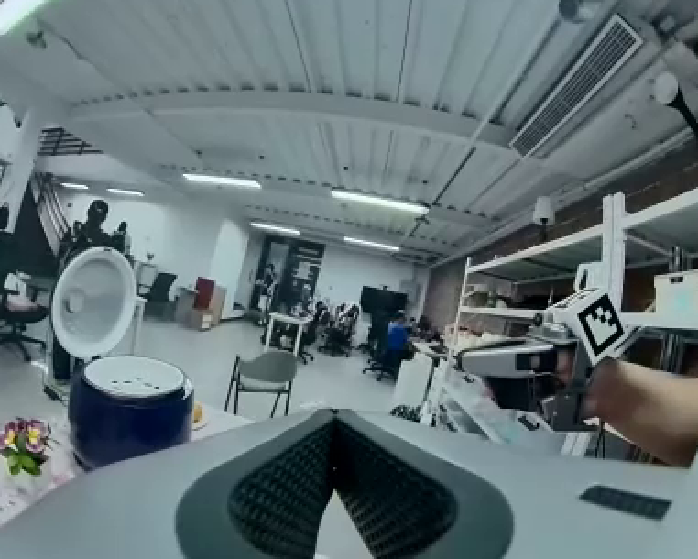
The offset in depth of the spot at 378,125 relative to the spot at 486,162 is -0.53m.
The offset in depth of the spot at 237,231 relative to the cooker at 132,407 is 4.59m.
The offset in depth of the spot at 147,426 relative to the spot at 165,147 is -2.90m.
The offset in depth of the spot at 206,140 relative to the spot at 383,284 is -2.06m.
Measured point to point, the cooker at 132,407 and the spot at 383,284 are 4.92m apart.
